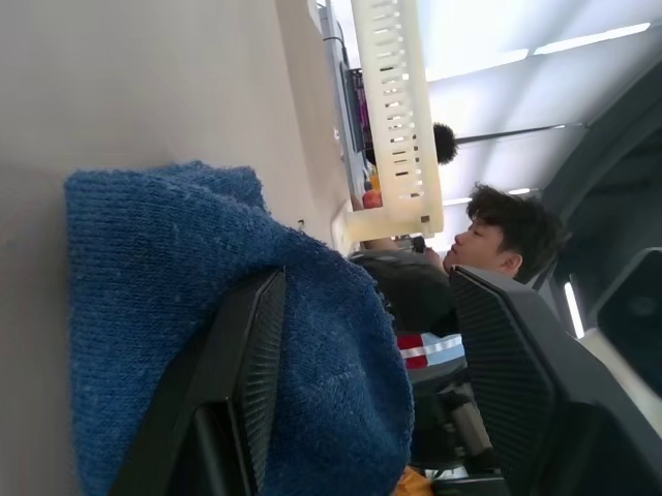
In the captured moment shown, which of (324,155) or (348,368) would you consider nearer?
(348,368)

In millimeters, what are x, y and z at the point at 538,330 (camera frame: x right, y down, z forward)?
(34, 13, 67)

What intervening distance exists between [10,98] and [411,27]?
0.288m

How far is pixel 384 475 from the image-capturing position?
0.105m

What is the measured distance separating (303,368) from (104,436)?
0.147ft

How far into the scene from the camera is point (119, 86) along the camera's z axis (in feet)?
0.318

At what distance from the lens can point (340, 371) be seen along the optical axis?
104 millimetres

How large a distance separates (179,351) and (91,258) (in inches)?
0.92

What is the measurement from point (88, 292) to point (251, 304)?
0.030 m

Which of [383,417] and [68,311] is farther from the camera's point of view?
[383,417]

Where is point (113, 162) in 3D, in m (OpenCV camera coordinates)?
(-0.046, -0.018, 0.084)

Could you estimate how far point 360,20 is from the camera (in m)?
0.309

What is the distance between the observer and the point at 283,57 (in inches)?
11.87

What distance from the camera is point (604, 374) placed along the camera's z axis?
0.200ft

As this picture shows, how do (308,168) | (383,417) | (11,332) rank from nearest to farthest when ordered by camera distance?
1. (11,332)
2. (383,417)
3. (308,168)

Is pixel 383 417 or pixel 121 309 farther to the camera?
pixel 383 417

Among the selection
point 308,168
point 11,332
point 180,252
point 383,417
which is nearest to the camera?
point 11,332

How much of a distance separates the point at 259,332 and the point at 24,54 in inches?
2.67

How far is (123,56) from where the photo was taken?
102 mm

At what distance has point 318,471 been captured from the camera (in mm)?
100

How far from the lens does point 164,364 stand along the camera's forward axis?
0.078 m

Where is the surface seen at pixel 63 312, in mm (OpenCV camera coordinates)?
(-46, 11, 69)
